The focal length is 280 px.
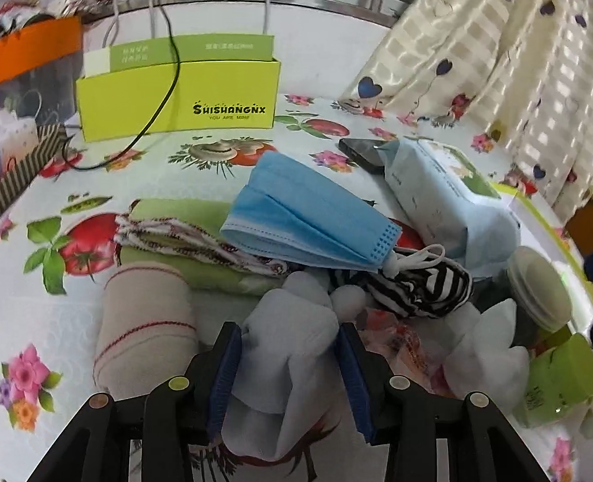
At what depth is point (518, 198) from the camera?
325mm

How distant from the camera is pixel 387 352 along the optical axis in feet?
0.364

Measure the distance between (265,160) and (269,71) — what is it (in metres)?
0.230

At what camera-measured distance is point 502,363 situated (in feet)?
0.332

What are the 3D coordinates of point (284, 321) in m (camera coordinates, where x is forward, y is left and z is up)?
(0.108, 0.005, -0.032)

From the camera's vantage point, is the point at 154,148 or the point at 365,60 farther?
the point at 365,60

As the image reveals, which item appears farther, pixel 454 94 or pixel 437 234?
pixel 454 94

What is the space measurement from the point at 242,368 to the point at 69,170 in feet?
1.009

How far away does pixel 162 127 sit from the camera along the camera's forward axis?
0.311 metres

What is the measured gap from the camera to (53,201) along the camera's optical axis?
0.193m

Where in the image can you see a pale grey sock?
(288, 363)

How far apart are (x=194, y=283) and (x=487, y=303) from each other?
0.208 meters

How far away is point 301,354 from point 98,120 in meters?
0.375

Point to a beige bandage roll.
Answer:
(146, 318)

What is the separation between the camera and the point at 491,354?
105 mm

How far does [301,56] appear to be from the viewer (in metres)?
0.442

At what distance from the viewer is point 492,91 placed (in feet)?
1.540

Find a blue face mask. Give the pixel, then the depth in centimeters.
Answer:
(306,224), 13.1 centimeters

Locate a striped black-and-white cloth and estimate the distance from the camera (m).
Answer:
(423,287), 0.150 m

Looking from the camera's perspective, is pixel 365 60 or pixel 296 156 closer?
pixel 296 156

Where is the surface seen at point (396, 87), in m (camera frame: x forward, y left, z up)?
(0.470, -0.202, 0.311)
